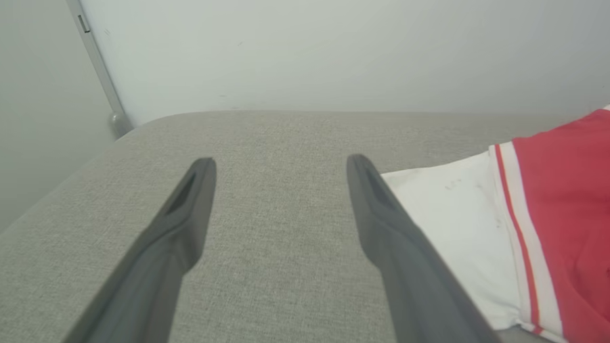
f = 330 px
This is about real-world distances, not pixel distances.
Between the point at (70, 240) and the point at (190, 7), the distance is 0.479 meters.
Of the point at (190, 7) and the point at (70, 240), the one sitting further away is the point at (190, 7).
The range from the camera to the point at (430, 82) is 0.581 meters.
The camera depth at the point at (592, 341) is 0.169 meters.
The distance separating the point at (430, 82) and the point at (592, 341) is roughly 0.485 meters.
